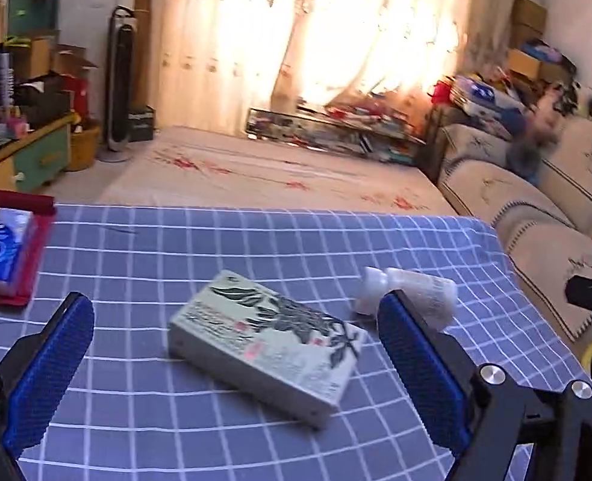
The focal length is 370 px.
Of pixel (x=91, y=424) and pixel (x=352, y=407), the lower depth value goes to pixel (x=91, y=424).
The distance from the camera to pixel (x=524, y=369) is 0.28 m.
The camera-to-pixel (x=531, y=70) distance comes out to 2.04 m.
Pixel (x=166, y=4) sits 2.17 m from the camera.
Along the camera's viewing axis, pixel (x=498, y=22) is 2.30 m out.
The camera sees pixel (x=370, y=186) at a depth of 2.02 m.
